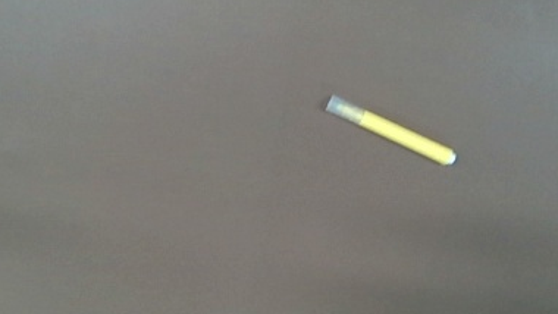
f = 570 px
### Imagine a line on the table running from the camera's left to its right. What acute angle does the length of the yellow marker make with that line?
25°

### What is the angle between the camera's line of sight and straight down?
10°

